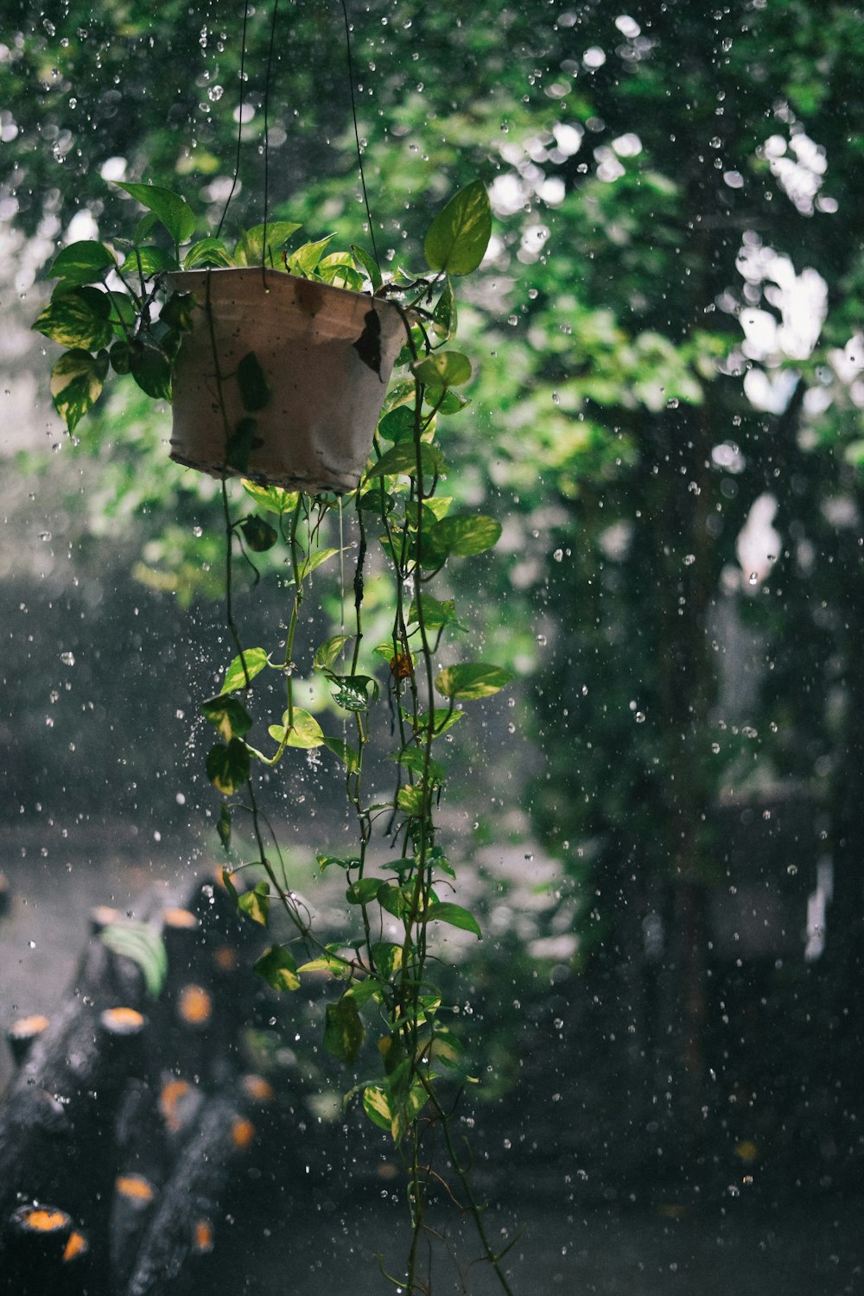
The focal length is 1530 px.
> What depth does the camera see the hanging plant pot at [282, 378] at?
1.32 m
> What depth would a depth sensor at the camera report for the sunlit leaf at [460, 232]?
1.29 m
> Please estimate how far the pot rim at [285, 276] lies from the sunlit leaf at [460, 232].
0.15 m
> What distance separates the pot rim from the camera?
1.30 m
